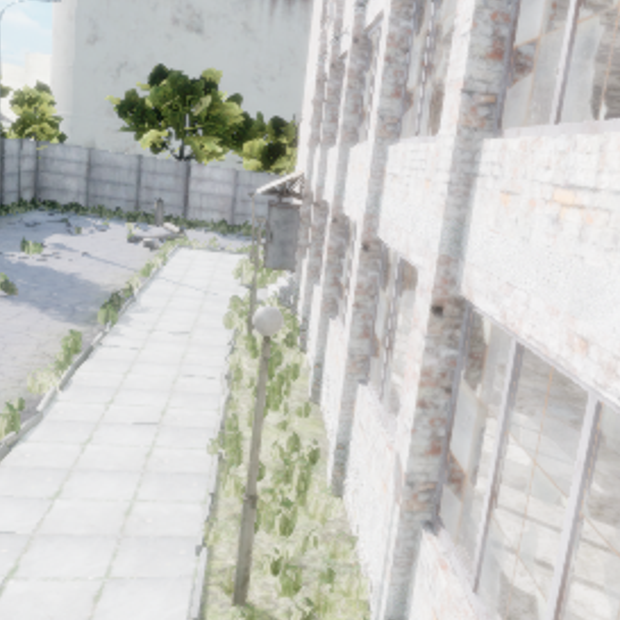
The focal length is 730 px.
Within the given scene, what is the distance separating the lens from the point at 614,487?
9.53 meters

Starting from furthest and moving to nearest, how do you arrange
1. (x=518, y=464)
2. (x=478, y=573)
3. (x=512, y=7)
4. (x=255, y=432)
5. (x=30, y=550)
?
(x=518, y=464) > (x=30, y=550) > (x=255, y=432) > (x=512, y=7) > (x=478, y=573)

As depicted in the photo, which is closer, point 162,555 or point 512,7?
point 512,7

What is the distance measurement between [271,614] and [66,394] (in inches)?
317

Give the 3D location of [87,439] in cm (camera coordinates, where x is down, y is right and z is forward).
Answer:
(217, -354, 1289)

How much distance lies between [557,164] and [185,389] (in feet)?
41.2

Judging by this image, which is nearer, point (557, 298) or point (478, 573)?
point (557, 298)

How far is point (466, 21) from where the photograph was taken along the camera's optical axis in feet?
19.7

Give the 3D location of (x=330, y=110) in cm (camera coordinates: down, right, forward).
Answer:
(-509, 66, 1903)

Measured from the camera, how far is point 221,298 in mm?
25853

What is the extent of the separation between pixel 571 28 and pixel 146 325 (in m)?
17.6

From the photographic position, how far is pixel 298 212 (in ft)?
83.3

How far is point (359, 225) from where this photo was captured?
10944mm

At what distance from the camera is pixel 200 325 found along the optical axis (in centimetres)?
2163

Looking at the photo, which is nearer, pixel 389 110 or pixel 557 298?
pixel 557 298

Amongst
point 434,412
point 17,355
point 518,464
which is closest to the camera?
point 434,412

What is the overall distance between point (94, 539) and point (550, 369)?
10345 millimetres

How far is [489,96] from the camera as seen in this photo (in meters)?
5.96

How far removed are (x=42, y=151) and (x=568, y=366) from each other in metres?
48.5

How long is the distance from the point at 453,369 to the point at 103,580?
16.6ft

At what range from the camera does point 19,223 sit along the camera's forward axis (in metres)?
38.3

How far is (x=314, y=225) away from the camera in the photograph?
64.3 feet

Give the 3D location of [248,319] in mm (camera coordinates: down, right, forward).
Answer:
(290, -1547, 21068)
